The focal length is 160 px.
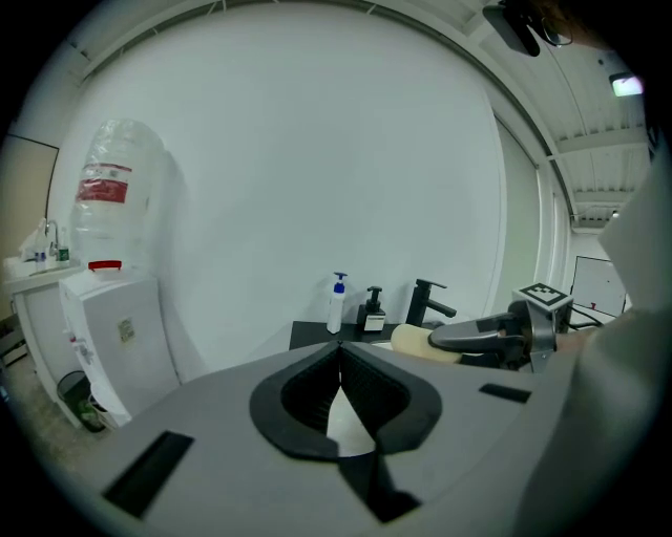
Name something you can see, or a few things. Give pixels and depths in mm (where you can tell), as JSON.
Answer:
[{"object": "water cooler", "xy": [110, 314]}, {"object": "soap", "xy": [413, 341], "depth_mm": 175}]

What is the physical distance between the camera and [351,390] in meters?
0.085

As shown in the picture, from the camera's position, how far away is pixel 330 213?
18.09 inches

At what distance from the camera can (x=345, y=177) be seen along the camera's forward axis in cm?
45.3

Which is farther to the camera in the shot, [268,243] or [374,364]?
[268,243]

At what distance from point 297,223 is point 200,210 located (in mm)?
315

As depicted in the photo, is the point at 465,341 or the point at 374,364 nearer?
the point at 374,364

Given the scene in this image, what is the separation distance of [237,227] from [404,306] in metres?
0.618

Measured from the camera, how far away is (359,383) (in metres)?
0.078

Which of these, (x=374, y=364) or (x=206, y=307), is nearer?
(x=374, y=364)

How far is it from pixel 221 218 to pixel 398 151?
2.059 ft

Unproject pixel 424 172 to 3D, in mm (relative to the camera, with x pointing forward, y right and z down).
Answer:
(500, 329, -354)

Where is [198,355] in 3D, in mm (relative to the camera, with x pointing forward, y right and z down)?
(427, -508, 326)

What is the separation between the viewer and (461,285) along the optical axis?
60.4cm

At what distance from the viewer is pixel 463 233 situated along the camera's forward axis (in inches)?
22.44

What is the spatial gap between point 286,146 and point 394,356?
0.565 meters

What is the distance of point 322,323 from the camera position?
0.482m

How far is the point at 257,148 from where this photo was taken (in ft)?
1.279
